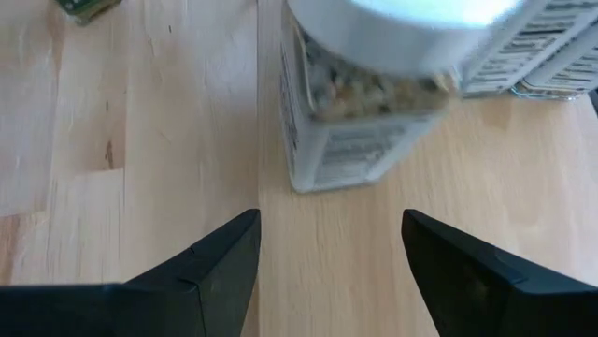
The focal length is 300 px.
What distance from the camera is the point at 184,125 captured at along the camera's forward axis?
0.655 feet

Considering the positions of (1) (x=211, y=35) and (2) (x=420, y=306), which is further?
(1) (x=211, y=35)

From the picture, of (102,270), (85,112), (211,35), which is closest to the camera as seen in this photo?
(102,270)

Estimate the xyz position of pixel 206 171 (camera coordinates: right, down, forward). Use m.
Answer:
(-0.062, 0.001, 0.191)

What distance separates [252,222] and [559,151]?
8.80 inches

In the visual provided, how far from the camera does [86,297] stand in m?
0.035

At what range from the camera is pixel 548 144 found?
208 millimetres

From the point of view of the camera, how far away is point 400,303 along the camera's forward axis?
0.175 meters

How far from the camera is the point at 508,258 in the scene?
69 mm

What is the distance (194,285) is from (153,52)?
0.209 m

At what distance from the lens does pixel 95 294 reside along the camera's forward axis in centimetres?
3.5

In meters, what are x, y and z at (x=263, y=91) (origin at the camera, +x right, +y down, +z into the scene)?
(-0.029, -0.055, 0.213)

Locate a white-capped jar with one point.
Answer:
(360, 104)

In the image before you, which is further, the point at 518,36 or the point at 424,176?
the point at 424,176

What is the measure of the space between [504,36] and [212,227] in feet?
0.596

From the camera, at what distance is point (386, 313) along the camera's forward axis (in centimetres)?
17.3

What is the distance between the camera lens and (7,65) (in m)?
0.203

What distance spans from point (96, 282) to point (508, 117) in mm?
283
